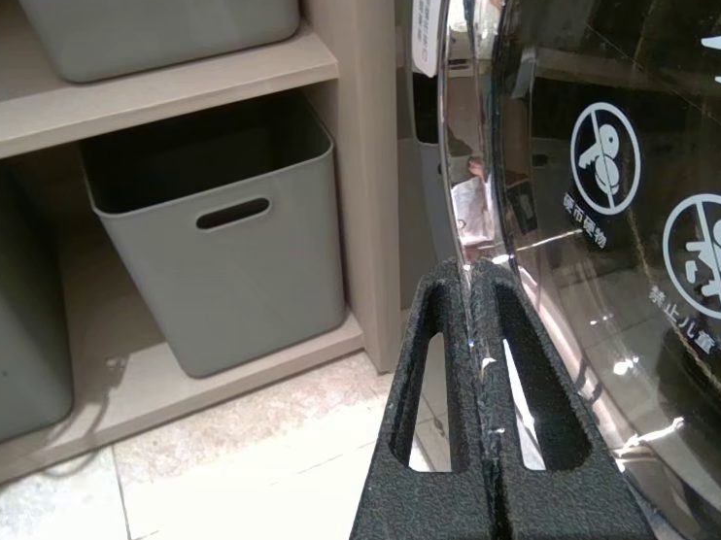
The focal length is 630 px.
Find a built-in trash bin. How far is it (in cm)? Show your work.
Pixel: (194, 243)
Opposite edges: (124, 262), (336, 212)
Apparent span = sqrt((336 - 124)**2 + (262 - 212)**2) = 218 px
True span ~ 23.5 cm
Distance = focal length * true span / apparent span = 630 * 23.5 / 218 = 67.9 cm
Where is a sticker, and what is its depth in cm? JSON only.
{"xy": [708, 275], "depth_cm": 25.2}
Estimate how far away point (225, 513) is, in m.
0.757
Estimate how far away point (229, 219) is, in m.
0.674
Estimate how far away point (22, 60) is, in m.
0.601
